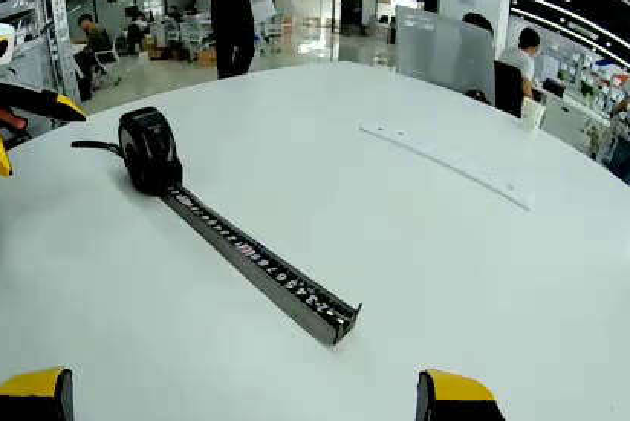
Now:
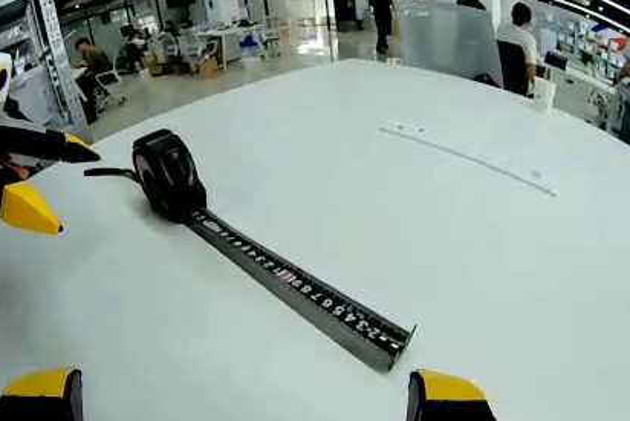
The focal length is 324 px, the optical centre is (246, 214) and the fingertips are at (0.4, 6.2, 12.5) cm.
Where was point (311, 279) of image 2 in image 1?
[269, 254]
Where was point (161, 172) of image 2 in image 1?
[143, 146]
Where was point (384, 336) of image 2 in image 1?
[331, 311]
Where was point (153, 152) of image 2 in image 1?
[137, 126]
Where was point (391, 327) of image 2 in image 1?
[338, 303]
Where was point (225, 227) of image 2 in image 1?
[196, 202]
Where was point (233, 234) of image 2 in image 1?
[202, 209]
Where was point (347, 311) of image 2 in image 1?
[299, 285]
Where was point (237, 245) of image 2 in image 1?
[205, 219]
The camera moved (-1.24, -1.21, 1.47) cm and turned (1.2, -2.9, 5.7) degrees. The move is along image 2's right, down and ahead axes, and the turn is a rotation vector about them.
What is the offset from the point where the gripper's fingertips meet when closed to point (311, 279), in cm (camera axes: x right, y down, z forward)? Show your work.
Match in image 1: (269, 254)
Lens distortion: too large to triangulate
Depth ≈ 22.5 cm
Right of the camera ≈ 4.6 cm
Down from the camera ≈ 4.7 cm
From the fingertips = (right, down, depth) − fingertips = (4.6, 4.7, 22.5) − (0.4, 6.2, 12.5) = (4.2, -1.5, 10.0) cm
Is that point where the fingertips would close? no
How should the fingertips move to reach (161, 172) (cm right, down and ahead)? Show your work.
Match in image 1: (143, 146)
Lens distortion: small
Without the rotation = (143, 146) rotated by (-1.2, 2.9, -5.7) degrees = (155, 164)
Shift in y = 164 − 172 = -8 px, too small to triangulate
Depth ≈ 30.6 cm
Right of the camera ≈ -8.2 cm
Down from the camera ≈ -4.1 cm
From the fingertips = (right, down, depth) − fingertips = (-8.2, -4.1, 30.6) − (0.4, 6.2, 12.5) = (-8.6, -10.3, 18.1) cm
Is that point where the fingertips would close? no
